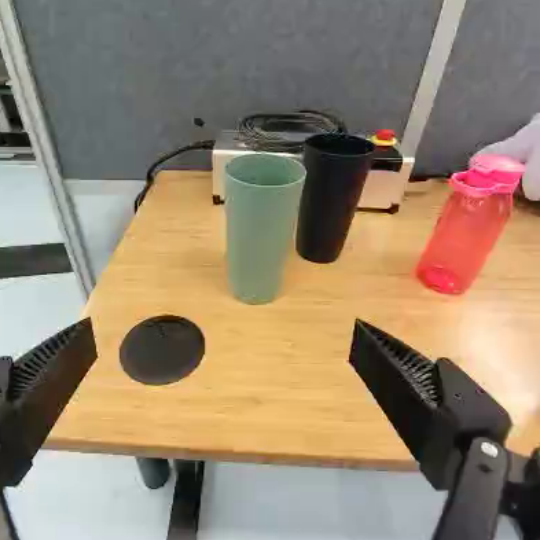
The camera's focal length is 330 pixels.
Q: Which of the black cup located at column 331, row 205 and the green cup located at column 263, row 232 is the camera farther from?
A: the black cup
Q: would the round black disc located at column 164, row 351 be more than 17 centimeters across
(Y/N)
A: N
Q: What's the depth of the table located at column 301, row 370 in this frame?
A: 34.4 centimeters
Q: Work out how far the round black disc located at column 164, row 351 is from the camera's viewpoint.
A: 36.2 centimeters
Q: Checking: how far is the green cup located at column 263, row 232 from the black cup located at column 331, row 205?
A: 13.2 centimeters
